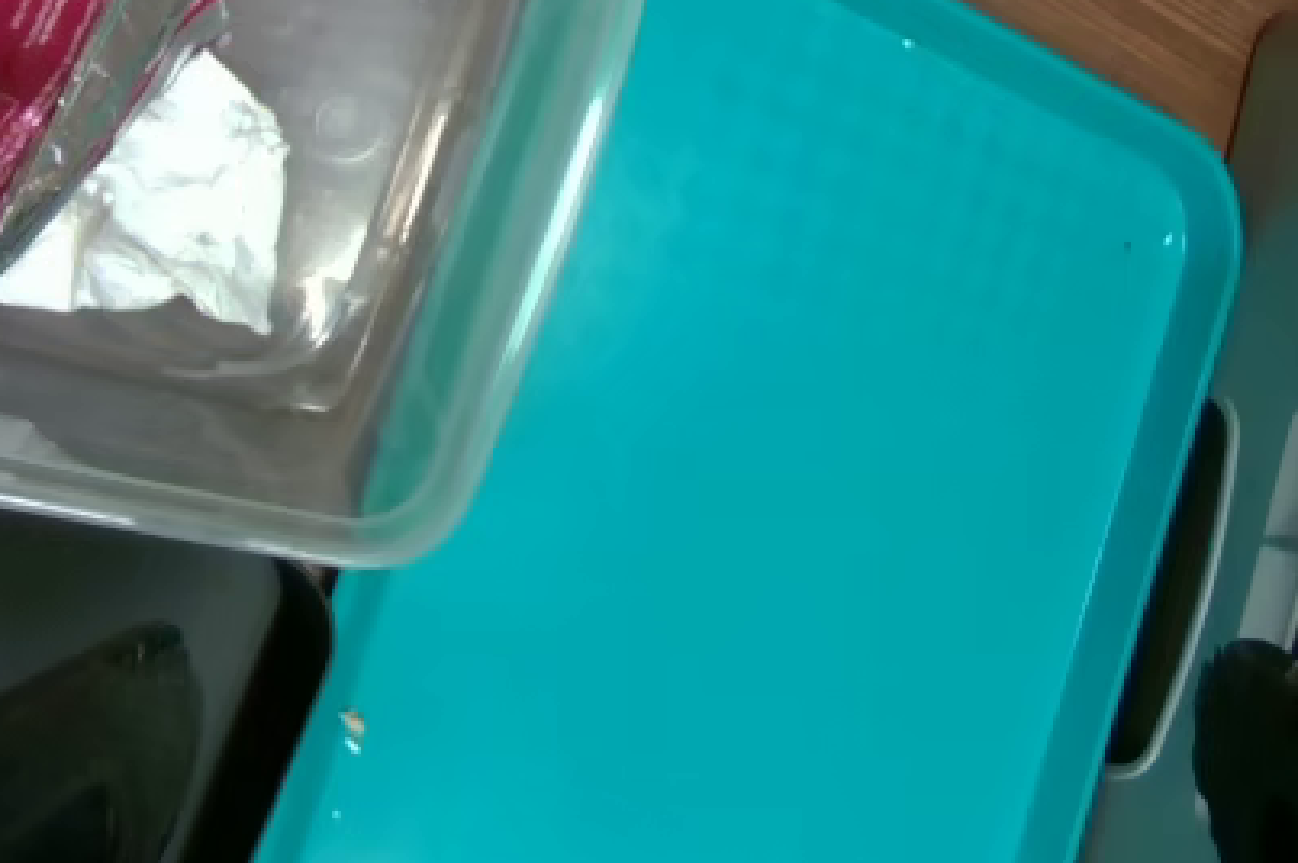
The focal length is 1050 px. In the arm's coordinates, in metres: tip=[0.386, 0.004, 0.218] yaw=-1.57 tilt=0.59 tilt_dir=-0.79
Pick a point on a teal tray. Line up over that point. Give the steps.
Teal tray: at (745, 658)
Where the gripper would land: (426, 440)
Error right in the image ≈ 0.124 m
Error up in the image ≈ -0.099 m
Image right, in the arm's axes = (cos(yaw), sin(yaw)) = (cos(-1.57), sin(-1.57)) = (0.001, -1.000)
Image up, in the arm's axes = (-sin(yaw), cos(yaw)) = (1.000, 0.001)
Move = error right × image right + error up × image up = 0.124 × (0.001, -1.000) + (-0.099) × (1.000, 0.001) = (-0.099, -0.124) m
Goal = tip + move = (0.386, 0.004) + (-0.099, -0.124) = (0.287, -0.120) m
Distance to move = √((-0.099)² + (-0.124)²) = 0.159 m
Lined up already (within 0.02 m)? 0.159 ≥ 0.02, so no
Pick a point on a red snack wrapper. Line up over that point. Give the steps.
Red snack wrapper: at (43, 14)
Where the gripper would land: (426, 440)
Error right in the image ≈ -0.071 m
Error up in the image ≈ 0.086 m
Image right, in the arm's axes = (cos(yaw), sin(yaw)) = (cos(-1.57), sin(-1.57)) = (0.001, -1.000)
Image up, in the arm's axes = (-sin(yaw), cos(yaw)) = (1.000, 0.001)
Move = error right × image right + error up × image up = -0.071 × (0.001, -1.000) + 0.086 × (1.000, 0.001) = (0.086, 0.071) m
Goal = tip + move = (0.386, 0.004) + (0.086, 0.071) = (0.472, 0.075) m
Distance to move = √(0.086² + 0.071²) = 0.112 m
Lined up already (within 0.02 m)? 0.112 ≥ 0.02, so no
